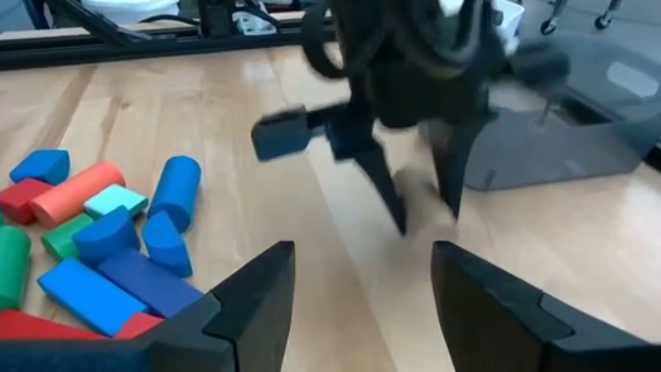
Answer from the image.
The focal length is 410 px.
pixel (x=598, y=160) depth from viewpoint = 35.0 cm
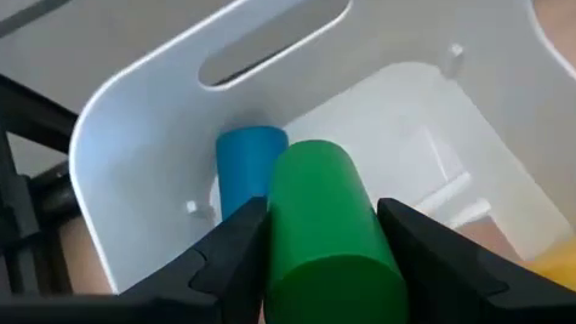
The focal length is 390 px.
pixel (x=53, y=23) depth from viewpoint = 128.2 cm
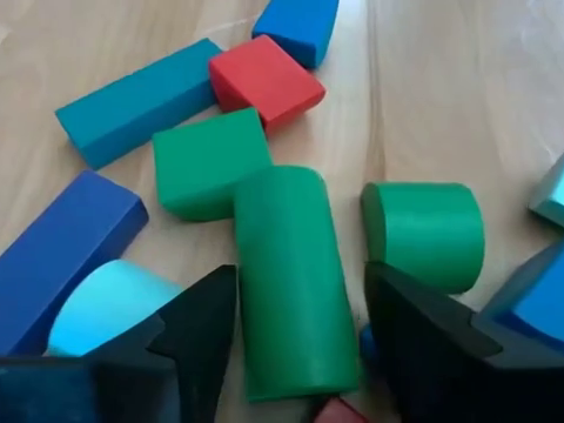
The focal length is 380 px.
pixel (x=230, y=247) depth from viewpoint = 12.0 cm
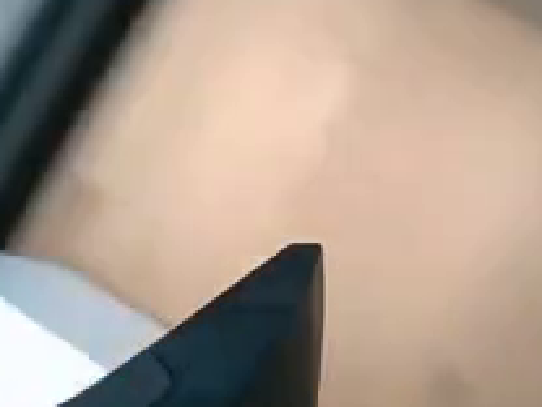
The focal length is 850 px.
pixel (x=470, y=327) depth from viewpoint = 19.5 cm
